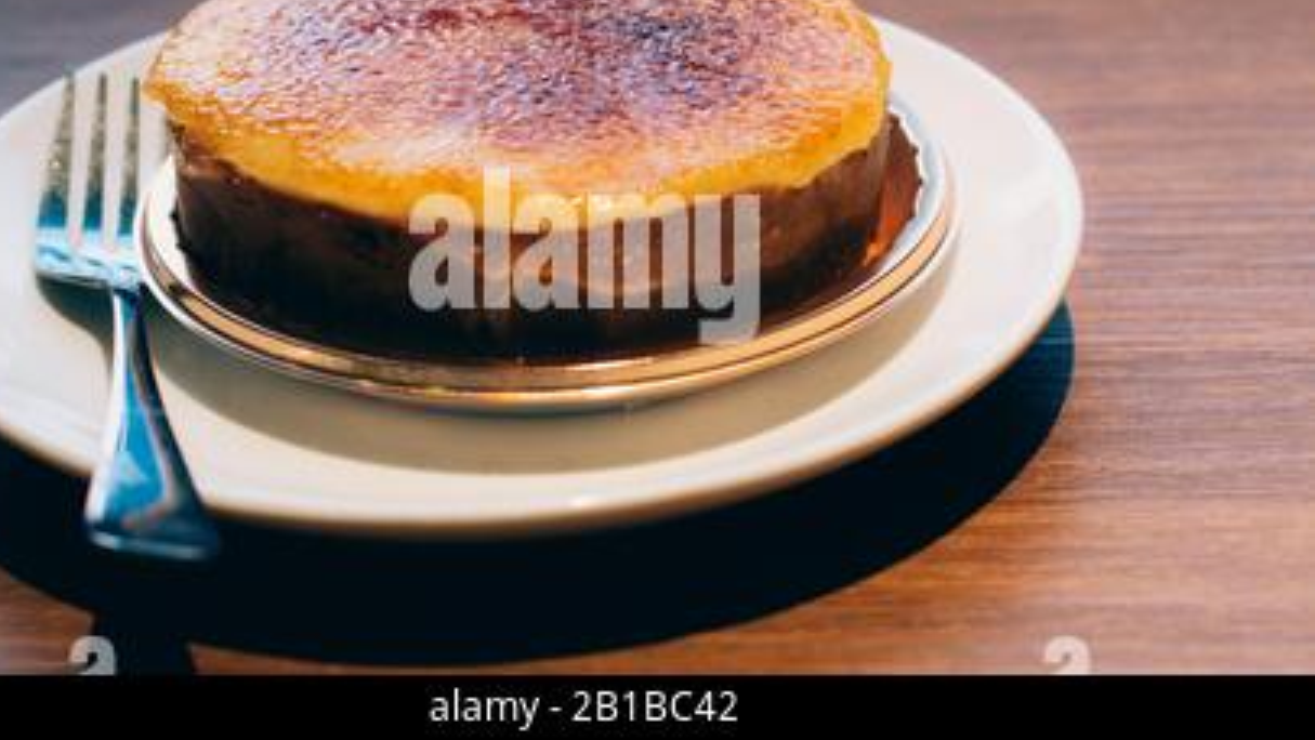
Give me the range from the camera to the metal fork seen at (134, 407). Reply in plain English.

About 16.3in.

Compute the norm of the vector from the round dessert seen at (530, 108) to the white plate seen at (498, 452). Reply in plain English.

Roughly 2.4in.

What's the real length of the silver serving plate seen at (553, 374), longest dimension? Reply in plain English.

Somewhere around 4.8in.

